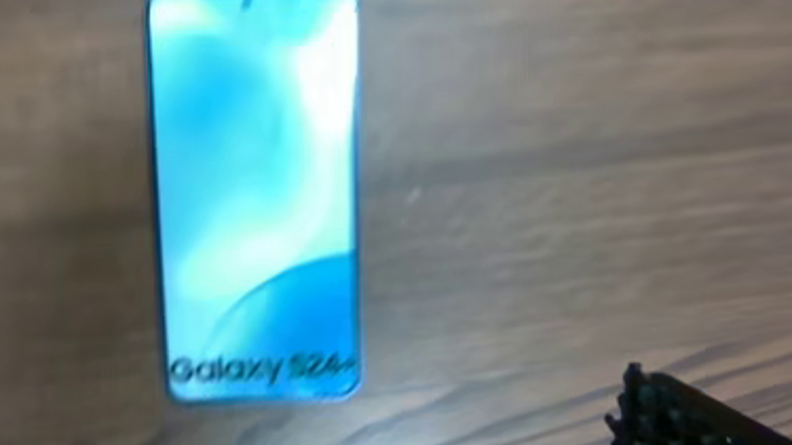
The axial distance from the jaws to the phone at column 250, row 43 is 17.2cm.
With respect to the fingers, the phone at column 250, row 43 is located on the left.
